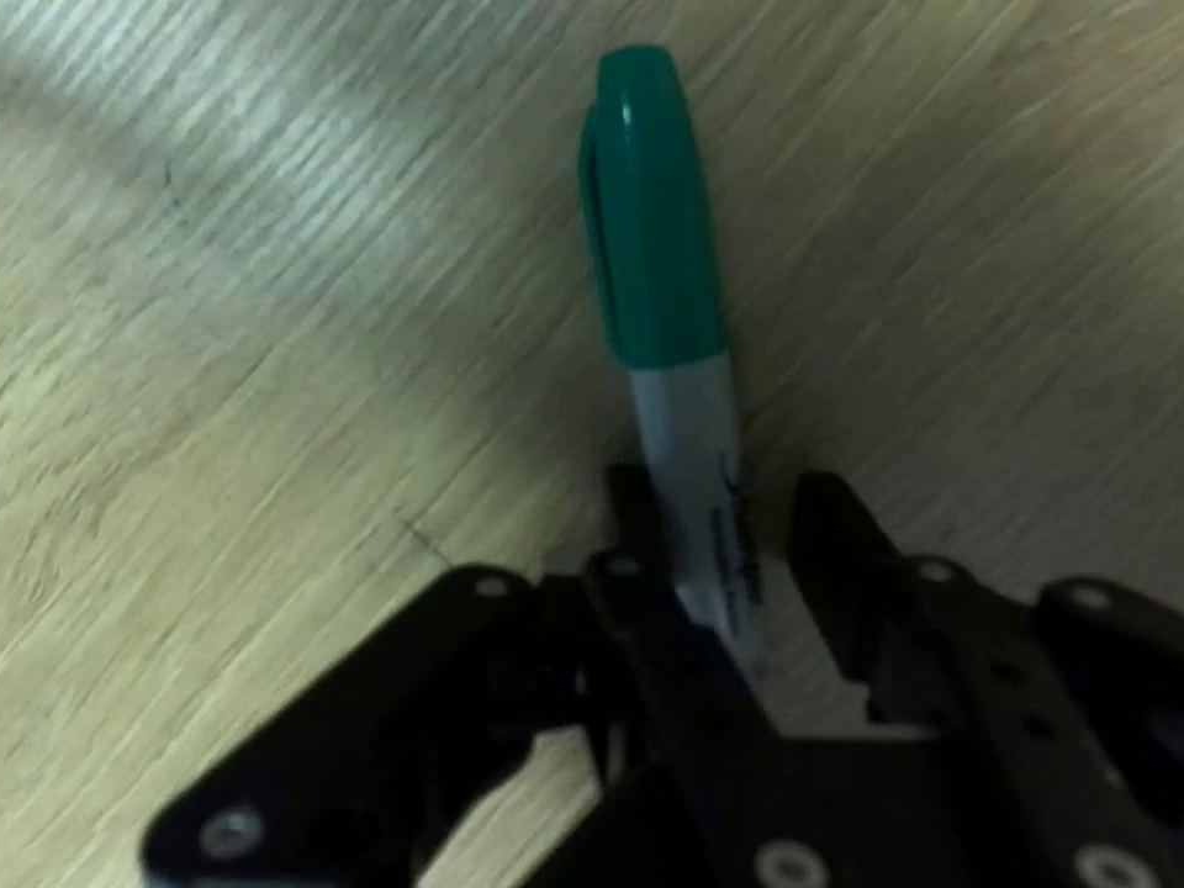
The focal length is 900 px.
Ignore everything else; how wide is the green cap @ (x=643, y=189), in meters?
0.02 meters
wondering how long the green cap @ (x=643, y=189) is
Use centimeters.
5 centimeters
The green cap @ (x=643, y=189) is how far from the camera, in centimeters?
15 centimeters
